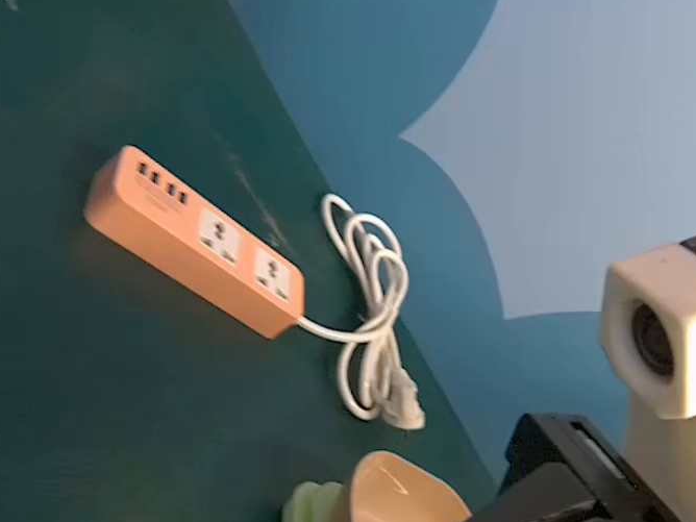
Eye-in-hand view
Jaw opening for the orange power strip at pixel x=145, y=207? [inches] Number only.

2.0

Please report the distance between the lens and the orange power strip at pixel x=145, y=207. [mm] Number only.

423

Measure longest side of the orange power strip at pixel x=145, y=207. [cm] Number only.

15.3

